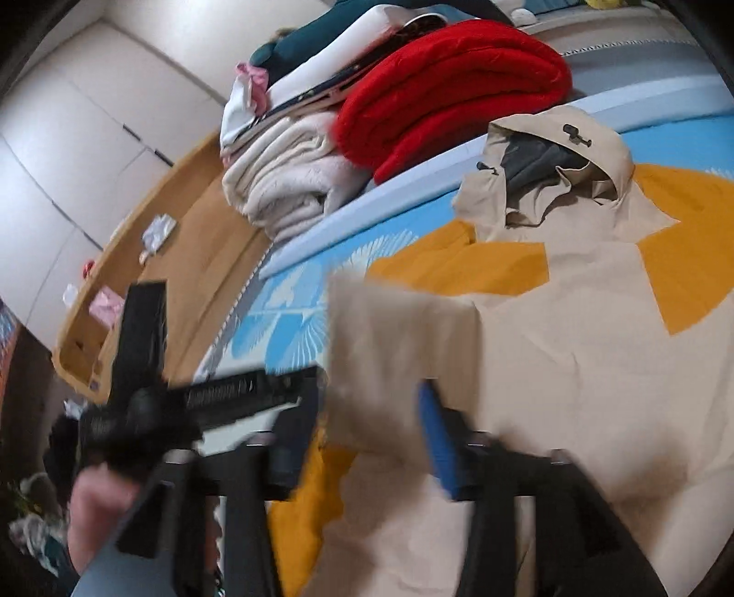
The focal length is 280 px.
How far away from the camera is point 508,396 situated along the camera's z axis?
200 millimetres

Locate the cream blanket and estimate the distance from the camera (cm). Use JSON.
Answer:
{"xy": [289, 179], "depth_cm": 73.1}

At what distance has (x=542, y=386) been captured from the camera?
18.5 centimetres

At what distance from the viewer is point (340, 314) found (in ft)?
0.445

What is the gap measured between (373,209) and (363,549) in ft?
1.949

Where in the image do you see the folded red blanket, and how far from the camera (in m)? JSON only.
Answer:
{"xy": [450, 83], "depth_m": 0.399}

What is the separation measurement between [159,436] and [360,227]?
569 mm

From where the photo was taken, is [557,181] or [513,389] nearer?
[513,389]

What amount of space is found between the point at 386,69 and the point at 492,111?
0.224 metres

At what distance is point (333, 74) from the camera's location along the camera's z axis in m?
0.533

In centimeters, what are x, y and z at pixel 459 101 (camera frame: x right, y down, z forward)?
(18.5, -42.3, 43.5)

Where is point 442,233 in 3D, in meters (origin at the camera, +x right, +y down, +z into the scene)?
(0.107, -0.110, 0.383)

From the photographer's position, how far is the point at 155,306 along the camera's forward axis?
5.82 inches

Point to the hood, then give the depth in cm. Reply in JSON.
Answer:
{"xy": [560, 156], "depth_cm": 23.9}

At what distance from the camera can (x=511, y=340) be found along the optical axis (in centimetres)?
22.0

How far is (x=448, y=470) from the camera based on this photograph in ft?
0.221

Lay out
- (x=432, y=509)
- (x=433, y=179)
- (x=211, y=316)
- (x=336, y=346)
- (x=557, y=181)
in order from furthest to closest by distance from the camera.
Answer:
(x=211, y=316) > (x=433, y=179) > (x=557, y=181) > (x=432, y=509) > (x=336, y=346)

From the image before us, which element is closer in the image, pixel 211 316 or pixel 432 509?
pixel 432 509

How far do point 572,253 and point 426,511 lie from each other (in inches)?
10.40

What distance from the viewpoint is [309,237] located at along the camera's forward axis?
2.496 feet
